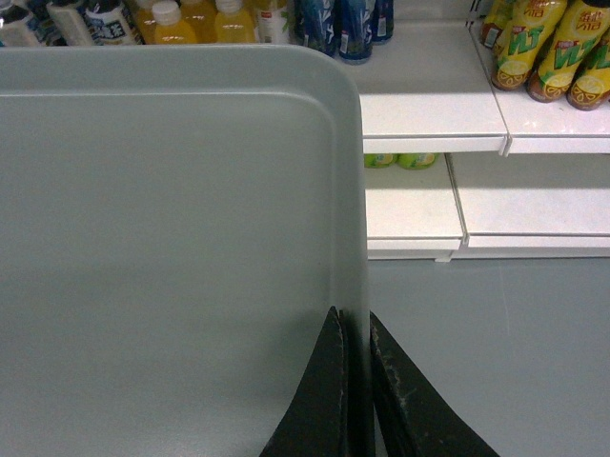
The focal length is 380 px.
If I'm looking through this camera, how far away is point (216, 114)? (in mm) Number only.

148

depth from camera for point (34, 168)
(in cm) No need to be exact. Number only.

14

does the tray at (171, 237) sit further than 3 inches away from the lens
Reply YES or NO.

YES

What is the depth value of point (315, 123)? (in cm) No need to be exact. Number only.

15

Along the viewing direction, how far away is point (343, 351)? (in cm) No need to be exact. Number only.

8

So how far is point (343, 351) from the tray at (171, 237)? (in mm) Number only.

68

